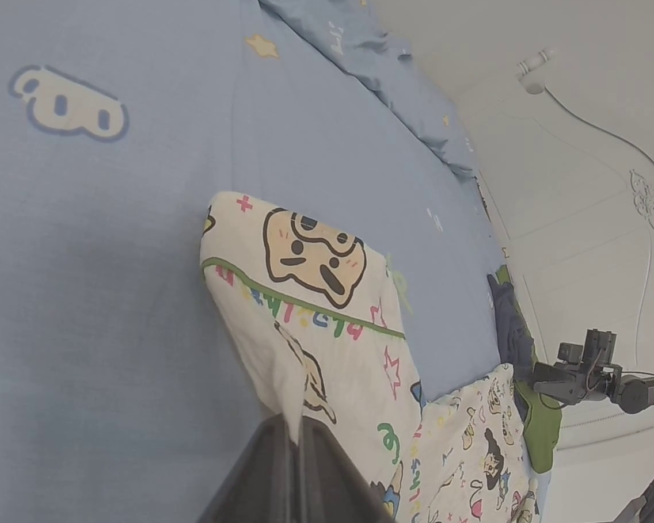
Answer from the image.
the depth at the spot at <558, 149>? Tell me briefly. Relative to the camera, the spot at <558, 149> sits at a depth of 0.901 m.
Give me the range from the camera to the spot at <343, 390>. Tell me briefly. From the lens, the spot at <343, 390> is about 0.128 m away.
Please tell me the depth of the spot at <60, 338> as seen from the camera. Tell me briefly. Along the camera's viewing axis, the spot at <60, 338> is 0.064 m out.
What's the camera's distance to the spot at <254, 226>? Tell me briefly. Relative to the camera, the spot at <254, 226> sits at a depth of 0.119 m.
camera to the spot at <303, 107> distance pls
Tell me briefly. From the lens, the spot at <303, 107> is about 0.235 m away.
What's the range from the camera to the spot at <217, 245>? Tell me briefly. The z-distance from the camera to the spot at <217, 245> is 0.109 m.
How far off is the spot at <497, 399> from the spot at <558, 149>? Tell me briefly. The distance of the spot at <558, 149> from the spot at <497, 399> is about 1.008 m.
